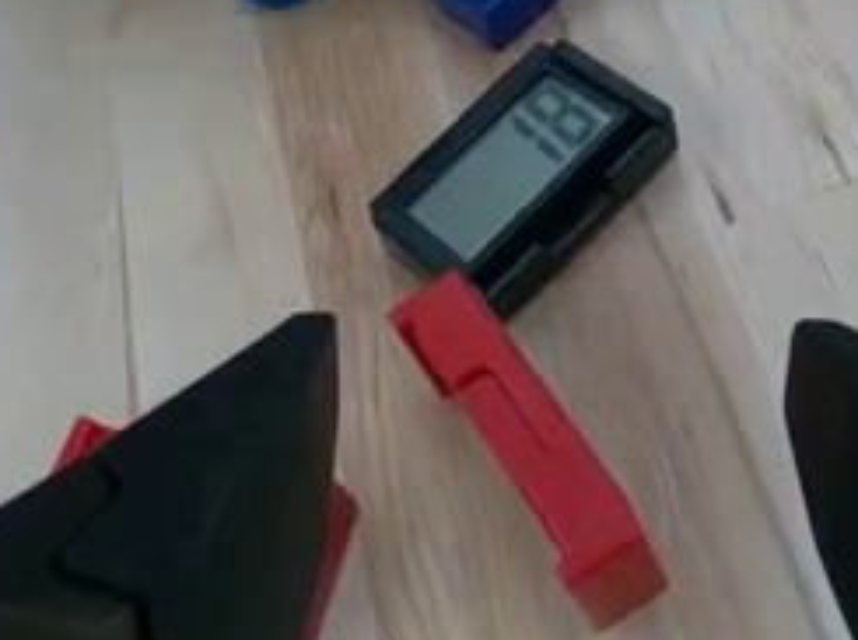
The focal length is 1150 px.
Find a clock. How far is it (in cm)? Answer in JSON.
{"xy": [527, 176], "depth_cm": 25.0}
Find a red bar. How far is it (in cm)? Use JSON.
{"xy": [530, 449], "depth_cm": 19.3}
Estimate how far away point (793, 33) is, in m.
0.268
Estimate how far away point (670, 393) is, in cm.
22.7
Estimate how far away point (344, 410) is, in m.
0.243
